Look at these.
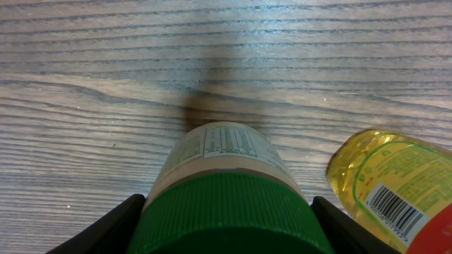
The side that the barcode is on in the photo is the right.
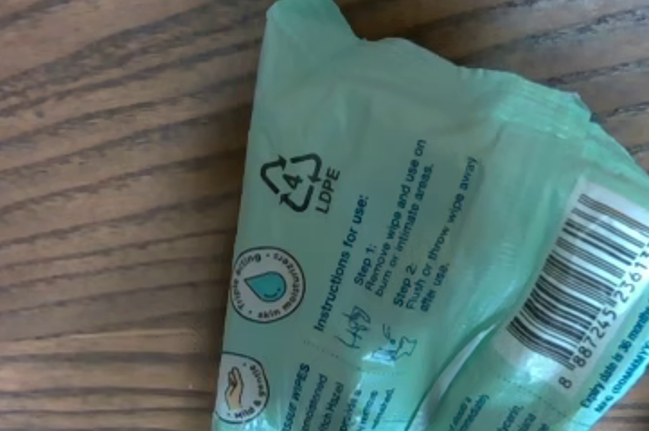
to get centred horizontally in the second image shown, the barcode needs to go left.
